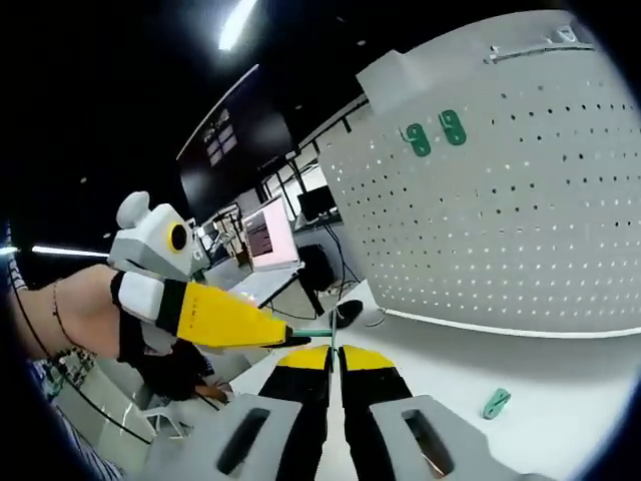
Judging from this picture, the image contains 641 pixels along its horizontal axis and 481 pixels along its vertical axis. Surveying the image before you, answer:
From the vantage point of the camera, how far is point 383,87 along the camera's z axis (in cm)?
223.1

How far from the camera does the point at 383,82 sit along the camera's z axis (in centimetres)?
219.1

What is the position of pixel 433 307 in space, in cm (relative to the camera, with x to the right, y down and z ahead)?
(18.3, 11.1, 34.8)

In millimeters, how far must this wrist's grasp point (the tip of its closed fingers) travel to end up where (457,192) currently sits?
218

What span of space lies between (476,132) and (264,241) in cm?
75.0

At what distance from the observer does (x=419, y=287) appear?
0.356 m

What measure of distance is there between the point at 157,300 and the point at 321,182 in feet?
15.574

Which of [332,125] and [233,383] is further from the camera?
[332,125]

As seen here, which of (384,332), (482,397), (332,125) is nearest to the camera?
(482,397)

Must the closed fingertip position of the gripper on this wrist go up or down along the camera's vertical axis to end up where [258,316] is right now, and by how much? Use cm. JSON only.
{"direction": "up", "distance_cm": 1.9}

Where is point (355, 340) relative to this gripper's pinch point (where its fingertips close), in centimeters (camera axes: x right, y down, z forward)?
(3.5, 14.4, 29.1)

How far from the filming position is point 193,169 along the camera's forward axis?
0.684m

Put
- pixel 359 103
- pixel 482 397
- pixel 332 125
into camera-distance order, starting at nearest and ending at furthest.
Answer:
pixel 482 397 → pixel 359 103 → pixel 332 125

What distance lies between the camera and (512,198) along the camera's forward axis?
176 mm

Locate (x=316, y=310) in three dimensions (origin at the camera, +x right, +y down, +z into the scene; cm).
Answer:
(-7.1, 27.5, 88.7)

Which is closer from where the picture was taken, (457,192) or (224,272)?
(457,192)

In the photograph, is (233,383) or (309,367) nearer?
(309,367)

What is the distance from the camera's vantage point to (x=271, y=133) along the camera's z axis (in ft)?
1.647

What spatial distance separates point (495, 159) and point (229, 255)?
5023 millimetres

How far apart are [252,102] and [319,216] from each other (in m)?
2.499

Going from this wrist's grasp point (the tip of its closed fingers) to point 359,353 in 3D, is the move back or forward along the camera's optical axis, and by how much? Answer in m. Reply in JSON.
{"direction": "back", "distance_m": 0.034}

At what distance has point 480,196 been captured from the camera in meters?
0.209

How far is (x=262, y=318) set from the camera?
103 millimetres

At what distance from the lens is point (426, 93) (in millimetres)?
191

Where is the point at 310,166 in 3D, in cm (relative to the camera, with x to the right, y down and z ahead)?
(-51.9, -184.4, 464.6)

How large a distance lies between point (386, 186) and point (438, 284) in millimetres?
180

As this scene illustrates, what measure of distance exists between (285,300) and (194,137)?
2.393m
